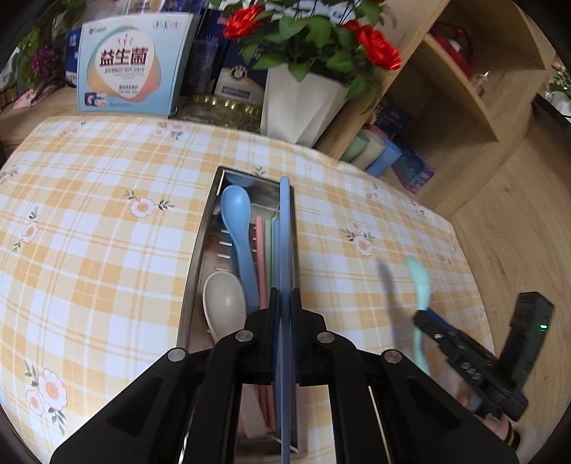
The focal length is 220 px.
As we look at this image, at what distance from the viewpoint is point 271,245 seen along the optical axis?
247 mm

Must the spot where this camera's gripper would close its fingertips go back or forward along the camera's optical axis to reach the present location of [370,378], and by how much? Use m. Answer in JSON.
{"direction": "back", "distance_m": 0.071}

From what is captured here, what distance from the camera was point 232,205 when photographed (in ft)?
0.797

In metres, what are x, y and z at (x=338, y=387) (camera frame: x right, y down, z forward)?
(0.015, 0.042, 0.050)

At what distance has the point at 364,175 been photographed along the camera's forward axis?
1.502ft

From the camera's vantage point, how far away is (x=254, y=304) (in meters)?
0.190

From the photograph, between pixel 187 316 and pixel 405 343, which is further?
pixel 405 343

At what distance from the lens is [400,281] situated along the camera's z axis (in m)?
0.315

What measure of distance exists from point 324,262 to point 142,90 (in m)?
0.481

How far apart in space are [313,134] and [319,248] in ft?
0.795

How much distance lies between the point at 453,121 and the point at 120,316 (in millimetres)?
903

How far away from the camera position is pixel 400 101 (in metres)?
0.602

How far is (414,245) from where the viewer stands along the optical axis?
40.1 centimetres

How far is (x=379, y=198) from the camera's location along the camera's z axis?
44.4 cm

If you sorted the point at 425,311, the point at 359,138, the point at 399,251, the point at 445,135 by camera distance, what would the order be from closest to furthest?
the point at 425,311
the point at 399,251
the point at 359,138
the point at 445,135

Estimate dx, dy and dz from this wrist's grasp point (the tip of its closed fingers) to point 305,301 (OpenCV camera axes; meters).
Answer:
(0.024, 0.034, 0.099)

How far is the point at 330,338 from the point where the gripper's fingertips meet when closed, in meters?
0.060

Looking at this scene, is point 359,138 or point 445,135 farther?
point 445,135

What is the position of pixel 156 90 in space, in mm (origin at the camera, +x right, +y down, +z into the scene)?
(-260, -300, 319)

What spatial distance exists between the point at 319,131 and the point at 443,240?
17.77 inches

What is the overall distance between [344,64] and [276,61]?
101 mm

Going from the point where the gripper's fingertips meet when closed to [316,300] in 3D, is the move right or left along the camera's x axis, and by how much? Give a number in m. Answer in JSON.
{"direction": "right", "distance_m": 0.036}

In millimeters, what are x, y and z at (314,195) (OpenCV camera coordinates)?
(50, -68, 349)

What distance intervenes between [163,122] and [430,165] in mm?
763

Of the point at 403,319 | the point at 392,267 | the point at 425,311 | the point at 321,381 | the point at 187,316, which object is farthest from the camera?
the point at 392,267

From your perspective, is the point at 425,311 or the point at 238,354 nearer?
the point at 238,354

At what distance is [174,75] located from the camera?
304mm
